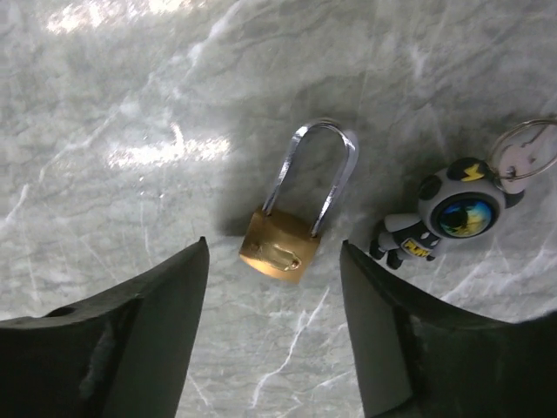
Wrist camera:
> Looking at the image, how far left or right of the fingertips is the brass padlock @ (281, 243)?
Probably 0.4 cm right.
